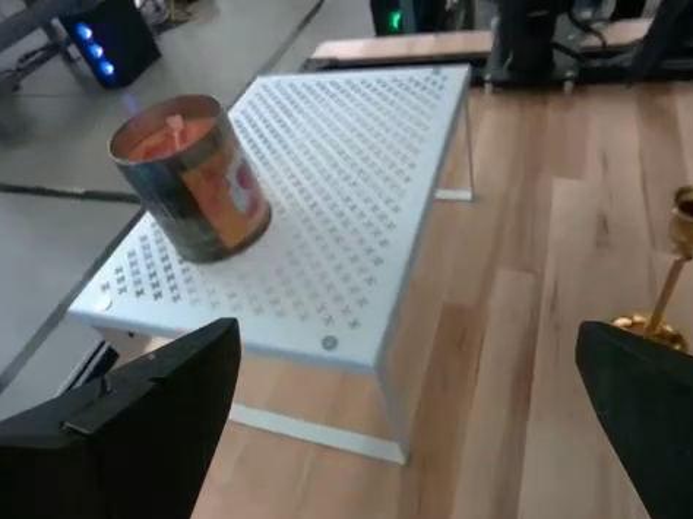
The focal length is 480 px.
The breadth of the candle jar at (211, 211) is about 0.072 meters.
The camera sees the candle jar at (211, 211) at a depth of 0.301 meters.
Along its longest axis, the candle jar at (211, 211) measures 0.113 meters.
